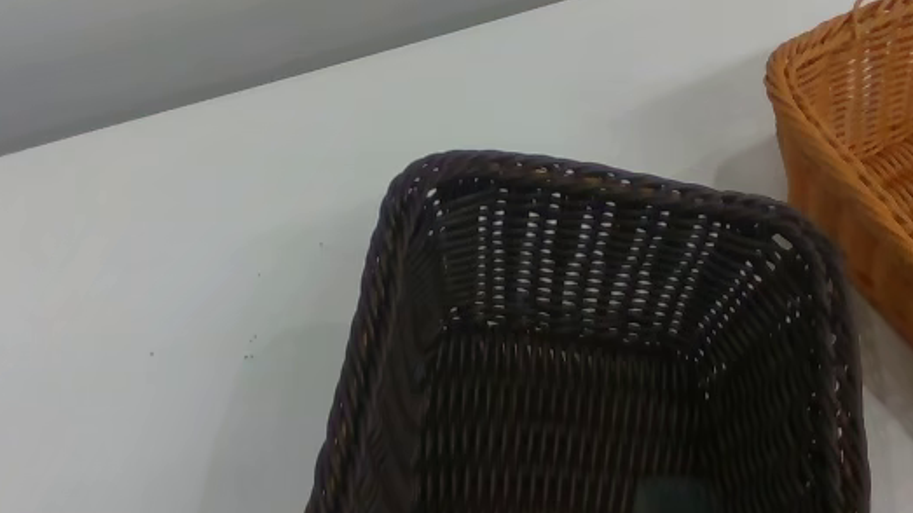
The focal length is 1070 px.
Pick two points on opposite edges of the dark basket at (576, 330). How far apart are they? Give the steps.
True span ~ 20.7 cm
Edge pixels: (327, 437), (863, 437)
Span in the image = 863 - 327 = 536 px
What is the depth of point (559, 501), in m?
0.49
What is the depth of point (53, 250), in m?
0.57
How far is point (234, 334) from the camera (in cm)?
54.6
